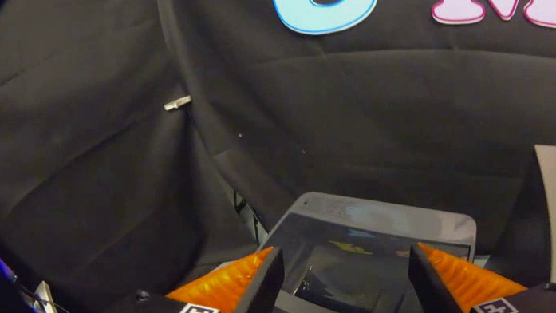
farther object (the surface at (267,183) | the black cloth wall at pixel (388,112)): the surface at (267,183)
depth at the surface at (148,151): 929 mm
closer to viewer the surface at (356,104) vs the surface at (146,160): the surface at (356,104)
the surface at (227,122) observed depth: 1009 mm
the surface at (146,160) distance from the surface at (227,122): 369 mm
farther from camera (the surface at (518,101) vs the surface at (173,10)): the surface at (173,10)
